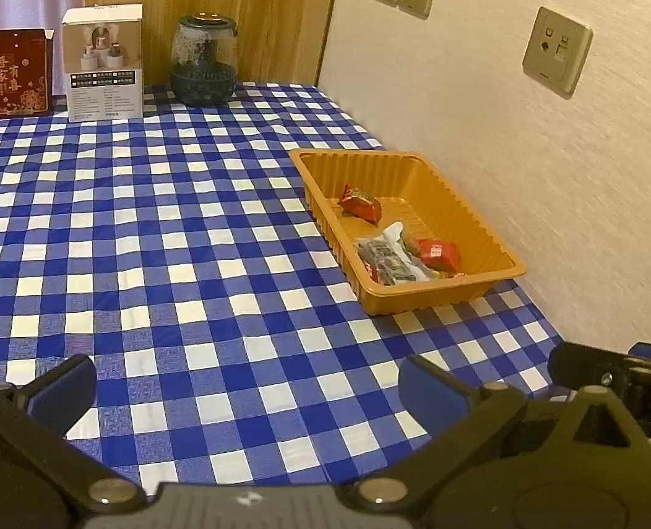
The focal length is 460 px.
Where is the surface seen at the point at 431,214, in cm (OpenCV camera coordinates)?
(15.1, -6.9, 63.8)

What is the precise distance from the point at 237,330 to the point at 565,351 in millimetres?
316

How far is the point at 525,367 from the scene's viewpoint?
47.5cm

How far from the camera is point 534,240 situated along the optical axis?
55.9 centimetres

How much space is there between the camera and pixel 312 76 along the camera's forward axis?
0.991 m

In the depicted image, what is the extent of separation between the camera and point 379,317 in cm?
49.0

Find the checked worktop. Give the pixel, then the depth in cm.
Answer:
[112,250], 47.8 cm

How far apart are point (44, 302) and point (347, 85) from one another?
28.59 inches

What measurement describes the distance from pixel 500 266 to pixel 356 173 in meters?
0.241

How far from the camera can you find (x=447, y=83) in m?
0.655

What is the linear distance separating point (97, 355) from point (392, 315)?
0.302 m

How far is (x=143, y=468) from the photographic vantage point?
305mm

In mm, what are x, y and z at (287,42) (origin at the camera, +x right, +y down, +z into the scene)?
(-69, -475, 907)

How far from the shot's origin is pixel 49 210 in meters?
0.502

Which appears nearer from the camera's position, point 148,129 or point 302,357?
point 302,357

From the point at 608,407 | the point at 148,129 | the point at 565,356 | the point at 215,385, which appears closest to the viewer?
the point at 608,407

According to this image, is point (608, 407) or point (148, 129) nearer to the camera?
point (608, 407)

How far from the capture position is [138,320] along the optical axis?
413mm
